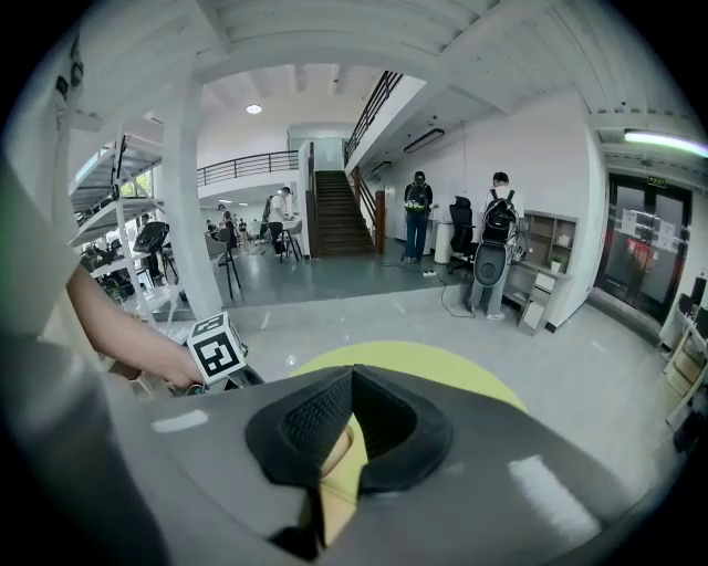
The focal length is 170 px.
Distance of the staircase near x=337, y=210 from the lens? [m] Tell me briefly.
Around 4.20 meters.

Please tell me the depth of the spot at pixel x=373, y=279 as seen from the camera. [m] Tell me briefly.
Depth: 2.11 meters.

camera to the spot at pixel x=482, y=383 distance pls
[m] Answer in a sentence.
I'd say 0.32 meters.

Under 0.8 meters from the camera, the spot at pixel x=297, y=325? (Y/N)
N.

